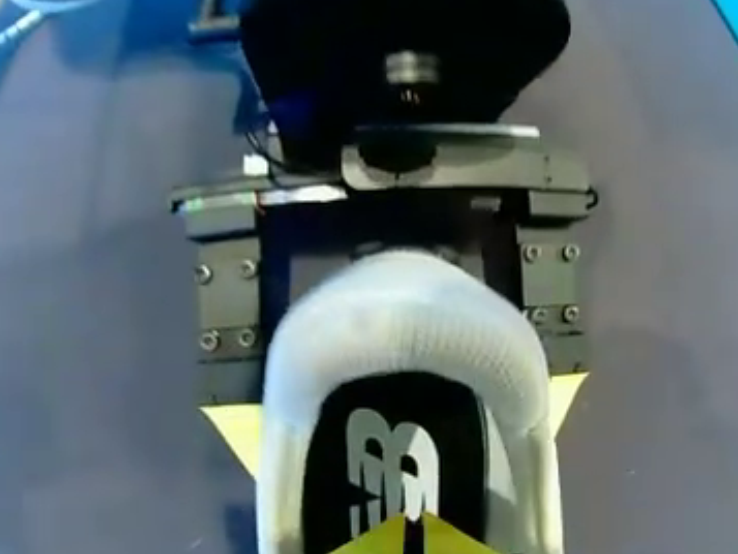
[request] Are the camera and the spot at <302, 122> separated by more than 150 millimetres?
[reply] No.
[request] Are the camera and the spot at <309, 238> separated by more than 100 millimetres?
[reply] Yes.
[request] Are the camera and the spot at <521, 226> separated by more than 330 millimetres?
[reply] No.
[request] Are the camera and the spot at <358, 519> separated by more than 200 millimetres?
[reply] No.
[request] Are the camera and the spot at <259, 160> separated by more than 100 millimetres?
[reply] Yes.
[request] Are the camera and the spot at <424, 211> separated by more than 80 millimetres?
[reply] Yes.
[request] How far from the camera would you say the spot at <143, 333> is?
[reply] 177 millimetres.
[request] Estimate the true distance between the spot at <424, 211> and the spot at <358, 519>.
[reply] 124 millimetres.
